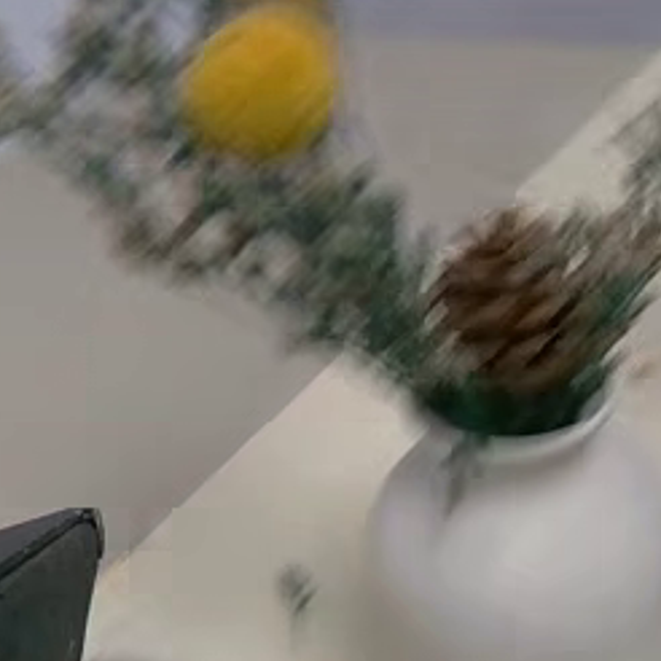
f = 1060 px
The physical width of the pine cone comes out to 2.7 cm.
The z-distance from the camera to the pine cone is 21.2 cm.
